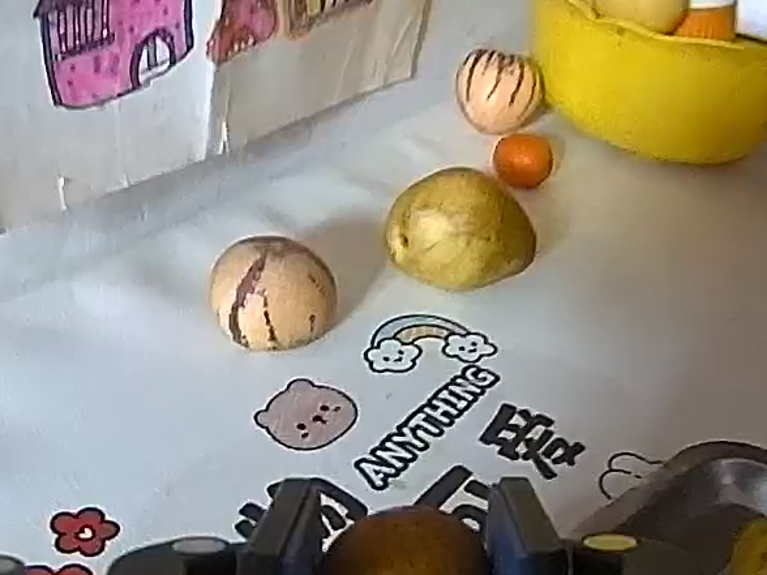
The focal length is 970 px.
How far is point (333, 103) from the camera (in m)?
0.53
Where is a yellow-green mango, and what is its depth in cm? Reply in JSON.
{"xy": [458, 224], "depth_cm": 41.5}
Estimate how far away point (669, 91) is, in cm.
54.0
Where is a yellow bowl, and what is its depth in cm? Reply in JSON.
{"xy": [667, 95], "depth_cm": 54.2}
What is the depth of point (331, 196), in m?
0.50
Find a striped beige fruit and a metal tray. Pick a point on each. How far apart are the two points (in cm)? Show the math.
Striped beige fruit: pixel (274, 292), depth ~ 37.1 cm
Metal tray: pixel (735, 488), depth ~ 35.1 cm
Offset across the image ~ 19.3 cm
Depth offset = 37.1 - 35.1 = 2.0 cm
Distance = sqrt(offset across the image**2 + depth offset**2) = sqrt(19.3**2 + 2.0**2) = 19.4 cm
